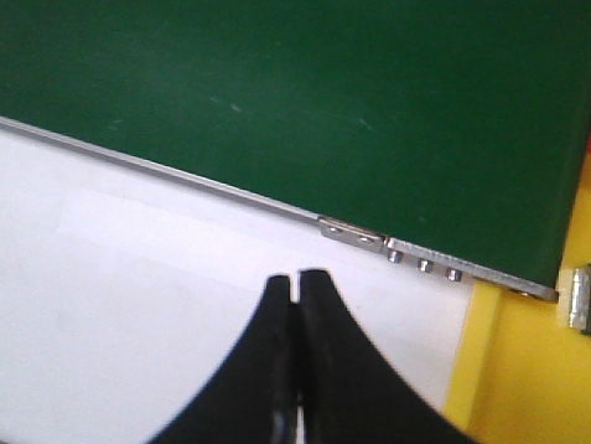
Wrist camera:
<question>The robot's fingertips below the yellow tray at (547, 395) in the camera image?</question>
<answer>No.</answer>
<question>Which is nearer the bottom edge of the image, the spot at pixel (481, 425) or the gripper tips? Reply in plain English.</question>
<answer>The spot at pixel (481, 425) is nearer the bottom of the image than the gripper tips.</answer>
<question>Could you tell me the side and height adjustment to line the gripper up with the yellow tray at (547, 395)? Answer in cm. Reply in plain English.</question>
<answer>13.0cm to the right and 15.9cm down in the tool frame.</answer>
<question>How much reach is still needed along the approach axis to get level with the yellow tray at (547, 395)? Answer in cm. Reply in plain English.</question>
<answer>Something like 15.6cm.</answer>
